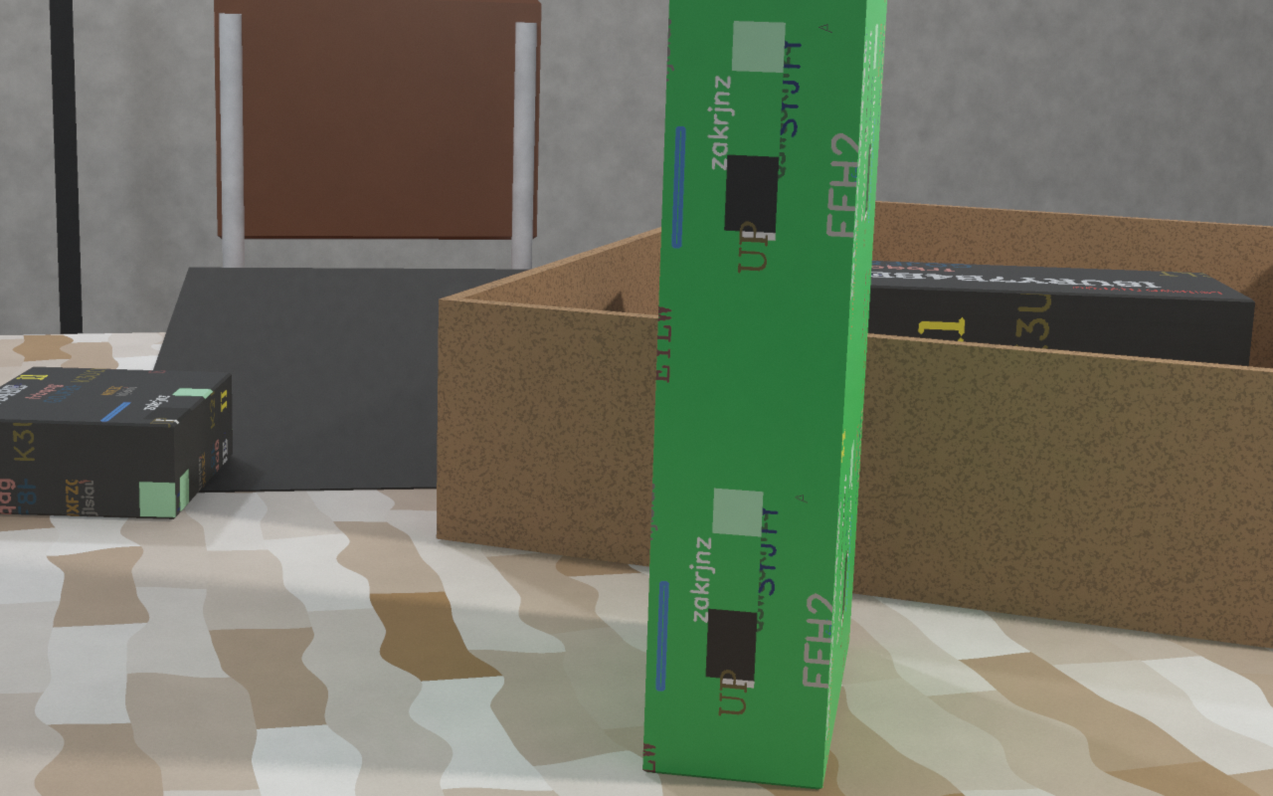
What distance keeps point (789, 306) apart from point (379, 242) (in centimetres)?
400.7

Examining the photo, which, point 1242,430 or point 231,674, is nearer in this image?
point 231,674

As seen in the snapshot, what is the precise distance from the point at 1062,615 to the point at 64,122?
255.0 centimetres

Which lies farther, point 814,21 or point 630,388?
point 630,388

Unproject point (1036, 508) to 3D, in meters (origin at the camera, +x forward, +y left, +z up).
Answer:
(0.510, -0.111, -0.031)

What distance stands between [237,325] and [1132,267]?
0.44m

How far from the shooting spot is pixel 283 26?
2356 mm

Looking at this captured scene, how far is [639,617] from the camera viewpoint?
50.7cm

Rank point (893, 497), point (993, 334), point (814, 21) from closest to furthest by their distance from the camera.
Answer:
point (814, 21) → point (893, 497) → point (993, 334)

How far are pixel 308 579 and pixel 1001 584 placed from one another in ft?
0.65

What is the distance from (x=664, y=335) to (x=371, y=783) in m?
0.11

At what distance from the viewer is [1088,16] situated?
15.124ft

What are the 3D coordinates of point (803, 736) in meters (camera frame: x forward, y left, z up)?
(0.396, -0.036, -0.073)

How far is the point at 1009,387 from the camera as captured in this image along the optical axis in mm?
506

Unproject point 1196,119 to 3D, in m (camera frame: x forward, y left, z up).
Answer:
(4.737, -1.438, 0.713)

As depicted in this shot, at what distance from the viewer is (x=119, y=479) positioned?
580 millimetres

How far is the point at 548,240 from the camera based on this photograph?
173.67 inches

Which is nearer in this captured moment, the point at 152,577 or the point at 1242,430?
the point at 1242,430

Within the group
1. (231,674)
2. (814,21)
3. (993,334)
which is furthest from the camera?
(993,334)

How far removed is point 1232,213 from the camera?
4.82m

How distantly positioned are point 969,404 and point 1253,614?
0.308 feet

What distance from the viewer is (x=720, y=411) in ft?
1.26

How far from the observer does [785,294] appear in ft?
1.24
